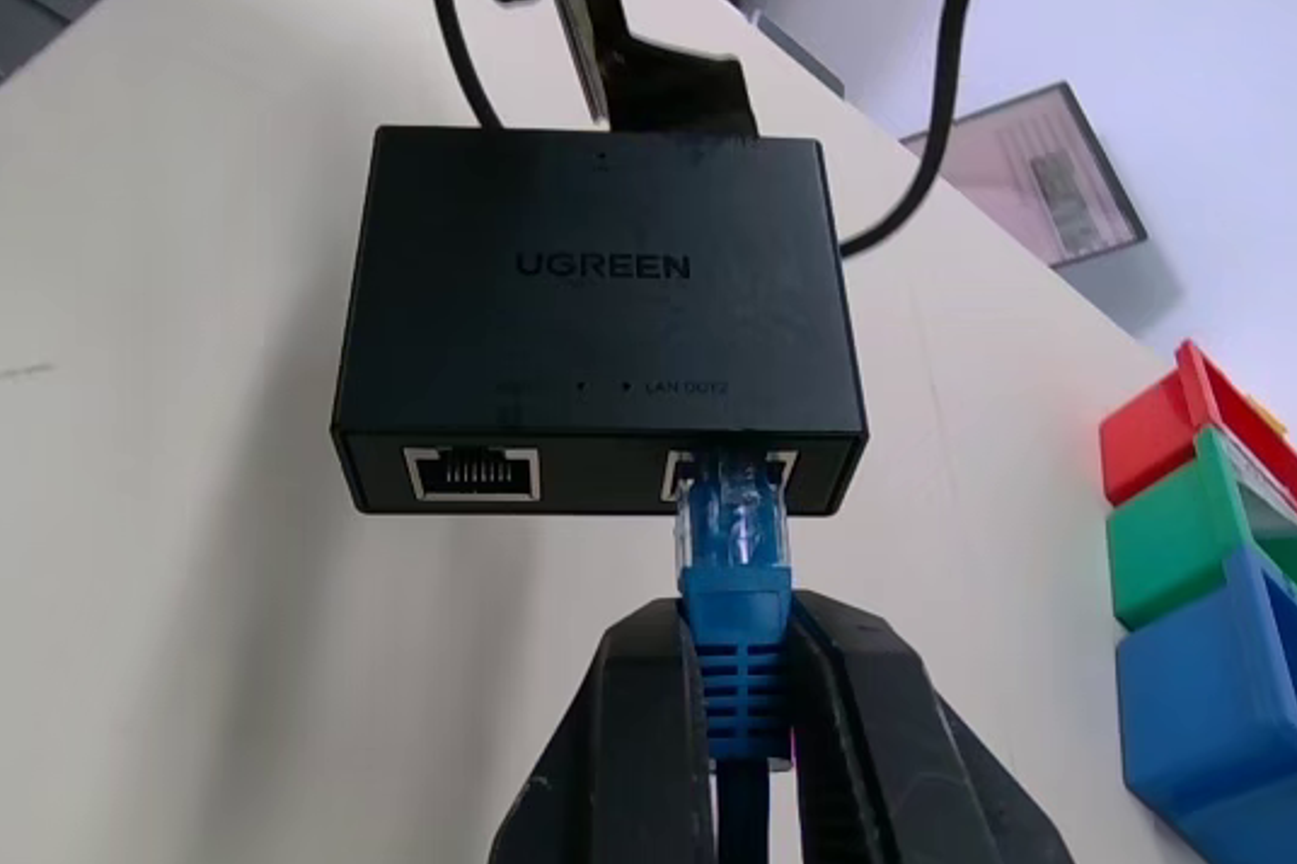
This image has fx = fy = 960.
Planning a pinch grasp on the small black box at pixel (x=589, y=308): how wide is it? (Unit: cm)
6.3 cm

